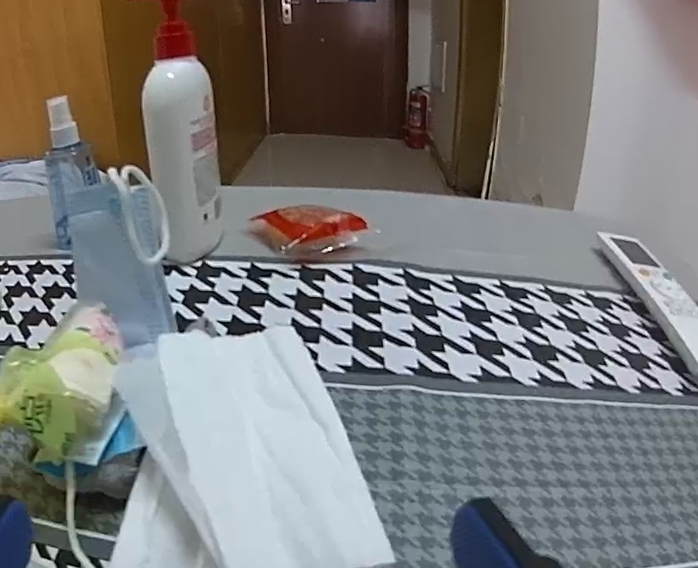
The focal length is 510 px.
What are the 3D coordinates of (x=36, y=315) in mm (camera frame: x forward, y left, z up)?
(291, 205, -16)

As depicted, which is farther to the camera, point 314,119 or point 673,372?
point 314,119

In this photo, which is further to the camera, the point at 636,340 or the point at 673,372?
the point at 636,340

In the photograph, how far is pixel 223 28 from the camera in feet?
7.841

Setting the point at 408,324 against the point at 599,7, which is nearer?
the point at 408,324

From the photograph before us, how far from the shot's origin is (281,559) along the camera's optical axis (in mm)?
146

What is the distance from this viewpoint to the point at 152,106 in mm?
301

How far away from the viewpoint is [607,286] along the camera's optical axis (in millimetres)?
373

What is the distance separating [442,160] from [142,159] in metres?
2.085

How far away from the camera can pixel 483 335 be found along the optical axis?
0.301 meters

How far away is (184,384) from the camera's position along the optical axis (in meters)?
0.188

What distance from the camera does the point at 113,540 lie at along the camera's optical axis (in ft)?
0.530

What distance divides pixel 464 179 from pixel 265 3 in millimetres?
1935

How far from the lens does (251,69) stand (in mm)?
3140

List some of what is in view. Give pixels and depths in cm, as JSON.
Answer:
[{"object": "white masks", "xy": [249, 454], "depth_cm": 17.6}]

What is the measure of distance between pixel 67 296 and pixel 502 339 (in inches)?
11.32

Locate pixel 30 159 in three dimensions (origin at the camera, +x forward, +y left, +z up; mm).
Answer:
(1327, 958, 425)

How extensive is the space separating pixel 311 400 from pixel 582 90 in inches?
51.43
